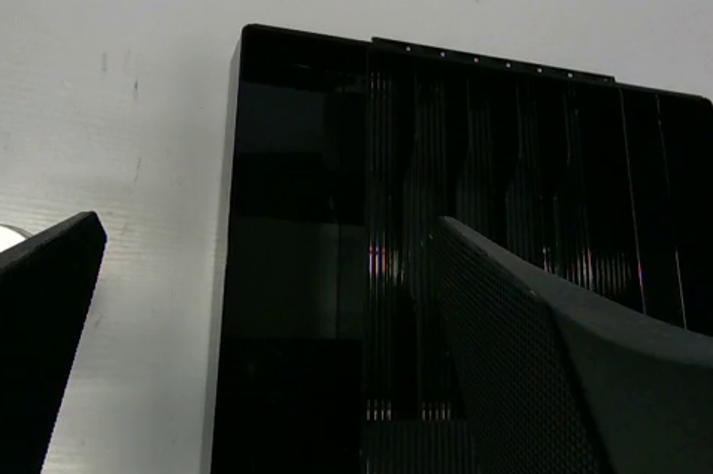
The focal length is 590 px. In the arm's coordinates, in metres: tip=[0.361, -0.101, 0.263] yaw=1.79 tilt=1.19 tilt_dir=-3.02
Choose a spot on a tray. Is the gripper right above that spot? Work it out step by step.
Tray: at (297, 273)
Where the gripper would land: (189, 293)
Gap right in the picture ~ 0.072 m
Gap up in the picture ~ 0.016 m
Picture right, in the arm's axes = (cos(yaw), sin(yaw)) = (cos(1.79), sin(1.79)) = (-0.217, 0.976)
Picture up, in the arm's axes = (-sin(yaw), cos(yaw)) = (-0.976, -0.217)
Move = gap right * picture right + gap up * picture up = 0.072 * (-0.217, 0.976) + 0.016 * (-0.976, -0.217) = (-0.031, 0.067) m
Goal = tip + move = (0.361, -0.101) + (-0.031, 0.067) = (0.330, -0.034) m
Distance to move = sqrt((-0.031)**2 + 0.067**2) = 0.074 m
Lined up (within 0.02 m)? 0.074 >= 0.02, so no
